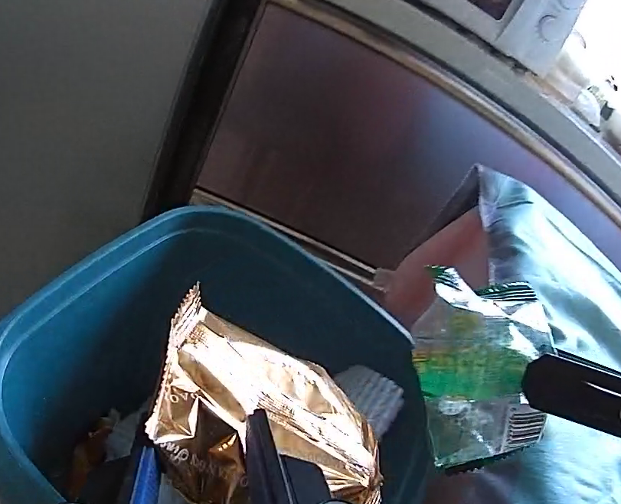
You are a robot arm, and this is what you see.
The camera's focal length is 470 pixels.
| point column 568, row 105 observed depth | 33.6 in |
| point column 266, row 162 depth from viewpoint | 25.3 in |
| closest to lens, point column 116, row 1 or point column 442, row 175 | point column 116, row 1 |
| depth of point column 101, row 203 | 22.6 in |
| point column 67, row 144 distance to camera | 20.5 in |
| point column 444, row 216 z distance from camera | 21.0 in |
